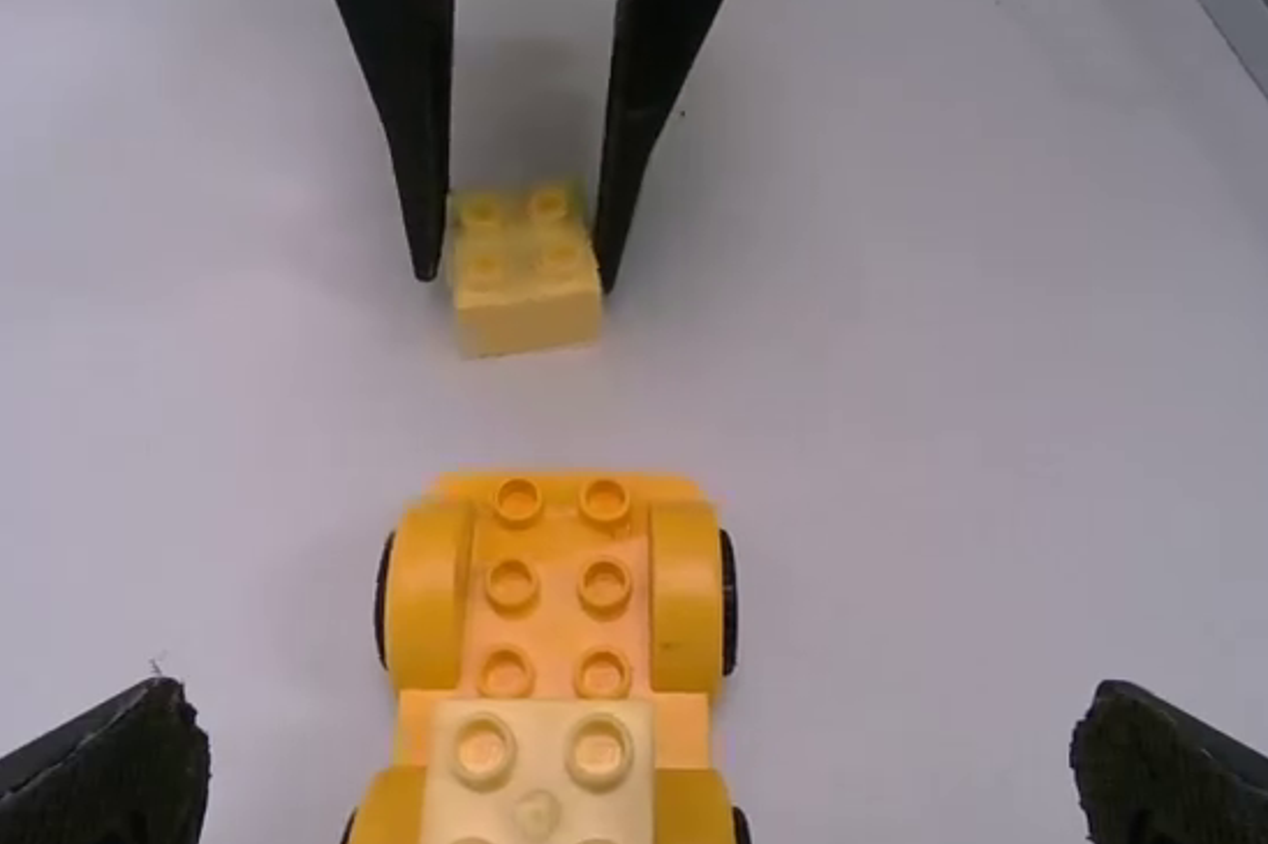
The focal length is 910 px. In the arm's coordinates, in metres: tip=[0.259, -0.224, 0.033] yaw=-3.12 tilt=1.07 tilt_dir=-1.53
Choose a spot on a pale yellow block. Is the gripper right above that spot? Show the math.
Pale yellow block: pixel (533, 840)
Where the gripper would land: (644, 802)
Error right in the image ≈ -0.015 m
Error up in the image ≈ -0.005 m
Image right, in the arm's axes = (cos(yaw), sin(yaw)) = (cos(-3.12), sin(-3.12)) = (-1.000, -0.022)
Image up, in the arm's axes = (-sin(yaw), cos(yaw)) = (0.022, -1.000)
Move = error right × image right + error up × image up = -0.015 × (-1.000, -0.022) + (-0.005) × (0.022, -1.000) = (0.015, 0.005) m
Target = tip + move = (0.259, -0.224) + (0.015, 0.005) = (0.274, -0.219) m
Distance to move = √(0.015² + 0.005²) = 0.016 m
Lined up (within 0.02 m)? 0.016 < 0.02, so yes
